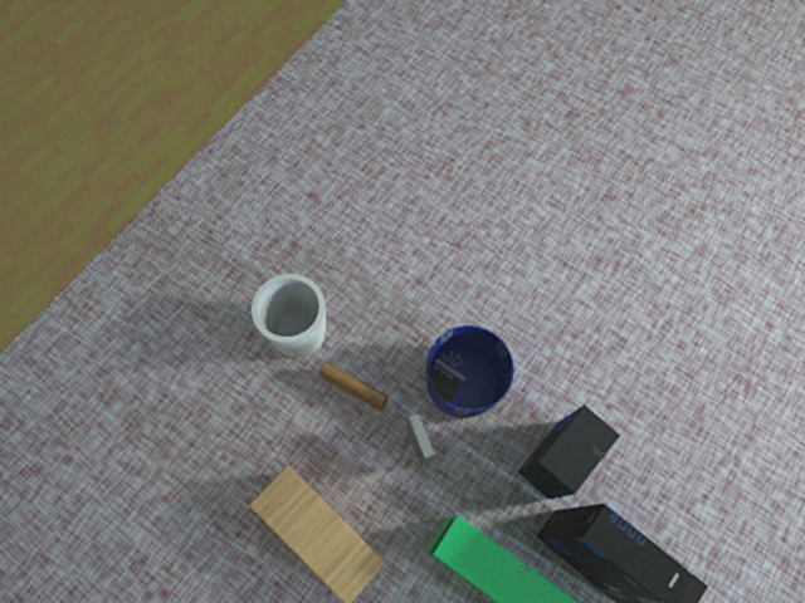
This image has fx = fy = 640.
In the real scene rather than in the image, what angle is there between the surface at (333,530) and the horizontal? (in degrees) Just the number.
0
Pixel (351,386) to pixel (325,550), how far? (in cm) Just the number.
12
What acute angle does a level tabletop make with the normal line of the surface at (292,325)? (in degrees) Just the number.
90
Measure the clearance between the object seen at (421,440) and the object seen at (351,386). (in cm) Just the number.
2
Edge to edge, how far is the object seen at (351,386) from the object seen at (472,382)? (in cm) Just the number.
3
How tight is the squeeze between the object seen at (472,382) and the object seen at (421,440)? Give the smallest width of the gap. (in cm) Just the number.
2
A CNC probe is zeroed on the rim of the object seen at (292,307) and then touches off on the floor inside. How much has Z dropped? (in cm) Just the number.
6
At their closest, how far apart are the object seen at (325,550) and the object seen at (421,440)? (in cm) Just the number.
7
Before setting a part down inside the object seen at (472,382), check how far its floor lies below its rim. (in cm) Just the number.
5
